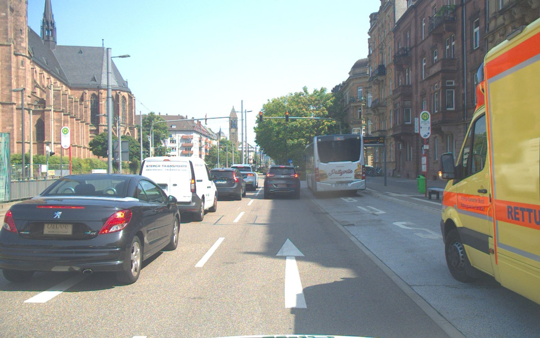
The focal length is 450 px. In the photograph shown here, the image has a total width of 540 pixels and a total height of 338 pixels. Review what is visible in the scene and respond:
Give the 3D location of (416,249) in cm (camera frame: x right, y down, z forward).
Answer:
(263, 146, 839)

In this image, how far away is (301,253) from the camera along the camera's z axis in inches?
328

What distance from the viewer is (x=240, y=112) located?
61.3m

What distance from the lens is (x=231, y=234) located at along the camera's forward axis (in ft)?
34.5

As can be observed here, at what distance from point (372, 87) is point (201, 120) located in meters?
31.1

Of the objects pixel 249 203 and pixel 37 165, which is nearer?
pixel 249 203

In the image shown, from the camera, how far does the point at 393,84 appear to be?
168 feet

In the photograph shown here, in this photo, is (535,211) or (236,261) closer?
(535,211)

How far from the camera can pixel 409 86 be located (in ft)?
144

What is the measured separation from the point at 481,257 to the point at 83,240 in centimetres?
482

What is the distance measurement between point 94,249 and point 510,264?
4672 mm

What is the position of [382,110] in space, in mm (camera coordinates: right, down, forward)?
(13100, -6427, 55195)

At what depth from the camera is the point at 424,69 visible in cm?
4227

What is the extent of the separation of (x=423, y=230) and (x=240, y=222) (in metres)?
5.03

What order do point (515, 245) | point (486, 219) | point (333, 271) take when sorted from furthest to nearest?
1. point (333, 271)
2. point (486, 219)
3. point (515, 245)

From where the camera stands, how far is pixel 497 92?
14.9 feet

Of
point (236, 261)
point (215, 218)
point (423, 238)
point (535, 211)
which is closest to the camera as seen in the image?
point (535, 211)

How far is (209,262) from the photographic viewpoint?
291 inches

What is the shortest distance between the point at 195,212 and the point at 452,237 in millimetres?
7906

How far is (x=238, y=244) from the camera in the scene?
9.19 metres

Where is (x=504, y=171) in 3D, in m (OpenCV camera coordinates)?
(2.32, 0.05, 4.57)

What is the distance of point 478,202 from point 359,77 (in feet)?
245
